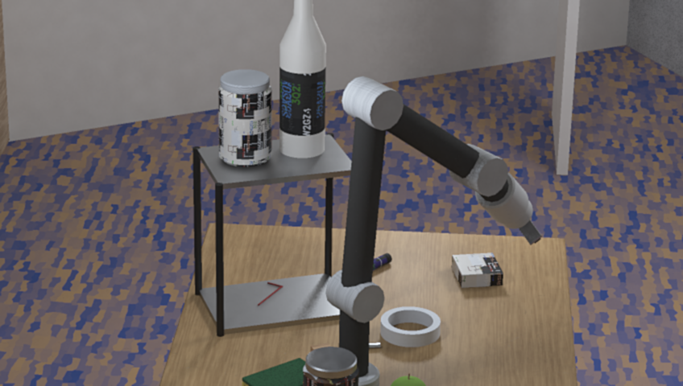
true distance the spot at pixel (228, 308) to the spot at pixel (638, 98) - 3.2 m
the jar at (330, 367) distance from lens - 2.9 m
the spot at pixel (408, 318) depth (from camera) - 3.3 m
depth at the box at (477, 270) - 3.5 m
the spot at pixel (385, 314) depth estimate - 3.3 m
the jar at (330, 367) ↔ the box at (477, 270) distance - 0.6 m
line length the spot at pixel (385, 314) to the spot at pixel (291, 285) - 0.2 m
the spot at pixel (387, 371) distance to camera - 3.2 m
